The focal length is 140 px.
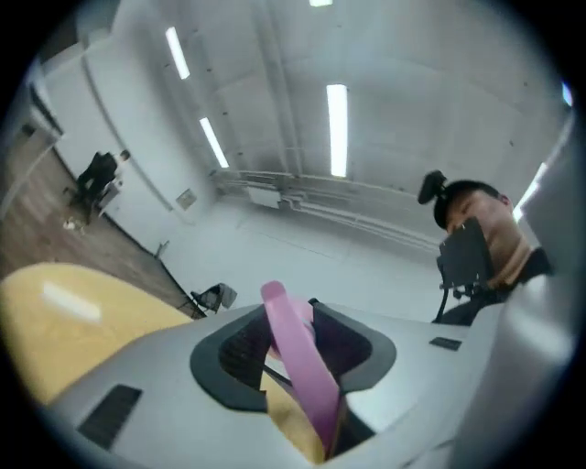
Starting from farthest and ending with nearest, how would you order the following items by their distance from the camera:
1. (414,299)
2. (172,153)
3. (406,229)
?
(172,153), (406,229), (414,299)

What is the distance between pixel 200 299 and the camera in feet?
6.354

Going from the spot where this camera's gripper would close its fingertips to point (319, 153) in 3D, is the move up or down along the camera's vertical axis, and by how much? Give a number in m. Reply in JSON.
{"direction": "up", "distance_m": 1.804}

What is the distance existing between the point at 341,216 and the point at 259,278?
88.32 inches

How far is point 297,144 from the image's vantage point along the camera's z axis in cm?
274.5

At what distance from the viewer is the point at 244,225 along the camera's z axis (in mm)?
3901

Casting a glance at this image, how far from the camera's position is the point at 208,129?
2.511 meters

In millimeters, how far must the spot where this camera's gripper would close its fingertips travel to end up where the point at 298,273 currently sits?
2809

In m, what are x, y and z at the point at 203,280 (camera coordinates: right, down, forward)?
(-2.192, 1.202, 2.984)

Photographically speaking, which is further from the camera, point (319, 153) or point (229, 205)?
point (229, 205)

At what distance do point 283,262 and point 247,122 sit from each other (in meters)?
3.484

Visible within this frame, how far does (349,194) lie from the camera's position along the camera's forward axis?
316.8cm

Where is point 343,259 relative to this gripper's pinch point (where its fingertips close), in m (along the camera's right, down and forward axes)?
(1.084, 0.532, 2.704)

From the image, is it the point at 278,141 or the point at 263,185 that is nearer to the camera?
the point at 278,141

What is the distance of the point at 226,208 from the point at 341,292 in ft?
14.430

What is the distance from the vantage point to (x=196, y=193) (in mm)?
4262

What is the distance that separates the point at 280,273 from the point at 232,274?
1.167 metres

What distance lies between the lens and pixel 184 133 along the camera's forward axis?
3.084m

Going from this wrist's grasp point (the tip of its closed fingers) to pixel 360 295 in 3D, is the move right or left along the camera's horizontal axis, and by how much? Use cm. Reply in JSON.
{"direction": "right", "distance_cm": 126.4}

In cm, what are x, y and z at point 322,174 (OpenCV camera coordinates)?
(73.3, -140.2, 317.0)

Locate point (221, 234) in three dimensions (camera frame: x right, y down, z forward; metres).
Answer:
(-2.119, 0.054, 3.851)

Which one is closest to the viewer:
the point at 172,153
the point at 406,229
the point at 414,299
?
the point at 414,299

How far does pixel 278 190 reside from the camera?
3423mm

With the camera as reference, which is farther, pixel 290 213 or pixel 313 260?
pixel 290 213

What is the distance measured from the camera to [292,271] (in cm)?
284.3

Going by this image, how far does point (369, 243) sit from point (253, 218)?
3205 millimetres

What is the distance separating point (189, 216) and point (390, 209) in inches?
244.70
